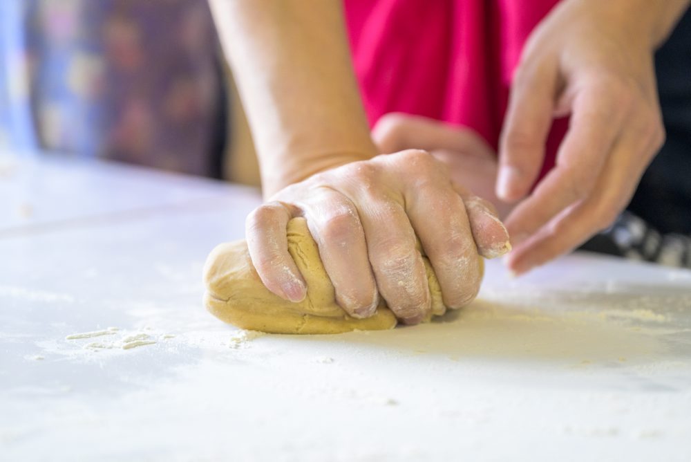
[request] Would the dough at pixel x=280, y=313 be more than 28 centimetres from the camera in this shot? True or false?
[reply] true
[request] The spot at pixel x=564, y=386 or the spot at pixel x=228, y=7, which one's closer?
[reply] Closer: the spot at pixel x=564, y=386
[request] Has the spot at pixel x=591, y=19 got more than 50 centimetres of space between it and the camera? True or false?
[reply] true
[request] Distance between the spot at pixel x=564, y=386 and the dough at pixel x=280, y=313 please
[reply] About 12.9 centimetres.
